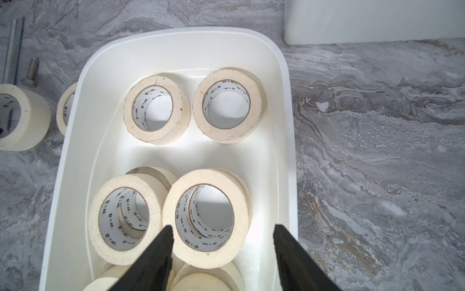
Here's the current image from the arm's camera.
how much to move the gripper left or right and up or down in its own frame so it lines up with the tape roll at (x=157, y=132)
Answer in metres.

Left by 0.121 metres / down by 0.026 metres

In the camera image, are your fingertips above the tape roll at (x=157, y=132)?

No

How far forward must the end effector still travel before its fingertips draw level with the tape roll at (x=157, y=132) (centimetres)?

19.9 centimetres

